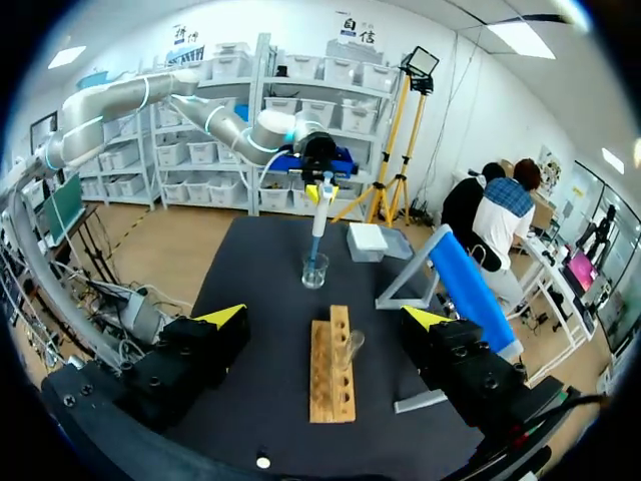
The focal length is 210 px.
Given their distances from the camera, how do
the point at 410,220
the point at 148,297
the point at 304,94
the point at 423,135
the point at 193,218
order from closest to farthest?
the point at 148,297 < the point at 304,94 < the point at 193,218 < the point at 423,135 < the point at 410,220

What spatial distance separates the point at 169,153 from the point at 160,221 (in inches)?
29.41

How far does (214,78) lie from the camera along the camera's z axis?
131.9 cm

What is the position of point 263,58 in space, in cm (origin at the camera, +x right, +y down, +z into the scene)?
(-49.7, -143.8, 122.9)

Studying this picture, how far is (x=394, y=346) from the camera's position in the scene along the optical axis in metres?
0.437

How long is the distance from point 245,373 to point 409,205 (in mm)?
2723

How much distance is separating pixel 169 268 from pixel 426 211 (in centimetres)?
304.0

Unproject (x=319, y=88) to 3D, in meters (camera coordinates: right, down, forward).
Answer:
(-0.047, -1.453, 1.748)

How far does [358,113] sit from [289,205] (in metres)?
1.112

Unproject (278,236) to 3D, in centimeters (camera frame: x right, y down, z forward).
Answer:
(-15.7, 0.8, 71.8)

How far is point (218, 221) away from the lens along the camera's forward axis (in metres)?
1.967

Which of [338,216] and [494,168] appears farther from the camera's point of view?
[338,216]

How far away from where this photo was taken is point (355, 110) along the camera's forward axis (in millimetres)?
1521

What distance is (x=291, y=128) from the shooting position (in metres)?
0.543

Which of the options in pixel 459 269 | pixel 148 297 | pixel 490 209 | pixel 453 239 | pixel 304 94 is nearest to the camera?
pixel 459 269

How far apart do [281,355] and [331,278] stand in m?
0.269

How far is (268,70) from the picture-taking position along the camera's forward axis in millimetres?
1490

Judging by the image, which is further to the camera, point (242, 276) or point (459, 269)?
point (242, 276)

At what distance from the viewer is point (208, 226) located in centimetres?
188.1

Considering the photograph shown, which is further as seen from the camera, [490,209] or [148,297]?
[148,297]

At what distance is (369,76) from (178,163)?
2.033 metres

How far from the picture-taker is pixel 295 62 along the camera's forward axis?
1335 millimetres

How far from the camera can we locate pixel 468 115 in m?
1.917
